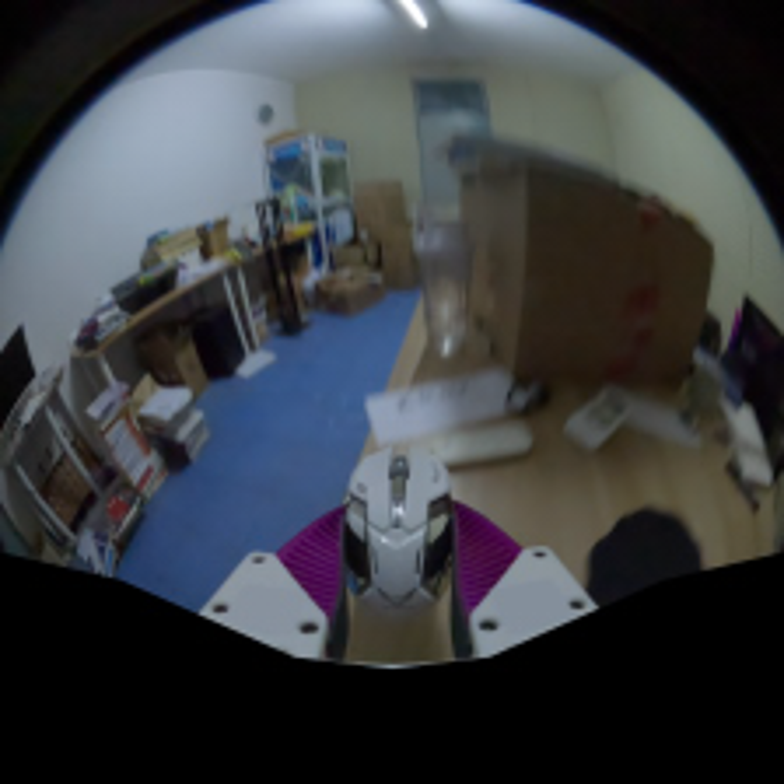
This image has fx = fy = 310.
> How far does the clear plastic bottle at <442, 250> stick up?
21.2 centimetres
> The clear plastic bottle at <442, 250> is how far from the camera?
42.0 centimetres
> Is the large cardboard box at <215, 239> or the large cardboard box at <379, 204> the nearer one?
the large cardboard box at <215, 239>
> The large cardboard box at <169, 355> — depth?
153.8 centimetres
